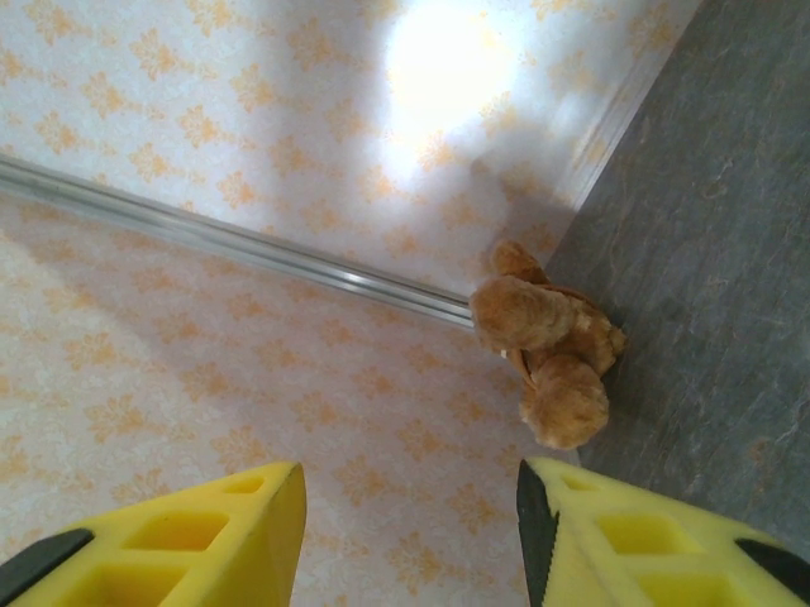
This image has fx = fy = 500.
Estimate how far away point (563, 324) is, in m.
0.459
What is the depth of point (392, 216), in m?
0.719
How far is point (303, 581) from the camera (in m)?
0.412
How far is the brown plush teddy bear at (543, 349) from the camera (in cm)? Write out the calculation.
Physical span ≈ 15.0 cm
Opposite edges: (481, 287), (607, 413)
Span in pixels = sqrt((607 - 481)^2 + (413 - 287)^2) = 178 px
Depth = focal length * physical span / span in pixels = 500 * 15.0 / 178 = 42.1 cm
